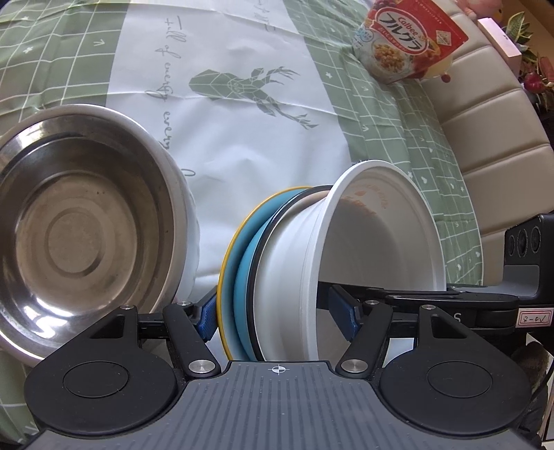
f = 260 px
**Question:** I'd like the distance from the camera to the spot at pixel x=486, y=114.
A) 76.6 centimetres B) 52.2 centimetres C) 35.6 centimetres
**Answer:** B

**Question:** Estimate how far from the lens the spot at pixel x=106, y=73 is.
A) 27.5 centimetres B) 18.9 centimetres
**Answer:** B

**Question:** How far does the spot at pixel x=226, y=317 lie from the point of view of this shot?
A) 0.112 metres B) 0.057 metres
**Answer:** A

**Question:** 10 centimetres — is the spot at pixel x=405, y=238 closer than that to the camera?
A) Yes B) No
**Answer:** B

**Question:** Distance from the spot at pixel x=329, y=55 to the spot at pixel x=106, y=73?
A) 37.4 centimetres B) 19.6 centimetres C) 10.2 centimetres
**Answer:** A

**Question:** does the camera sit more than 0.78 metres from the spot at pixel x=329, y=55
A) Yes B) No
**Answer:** B

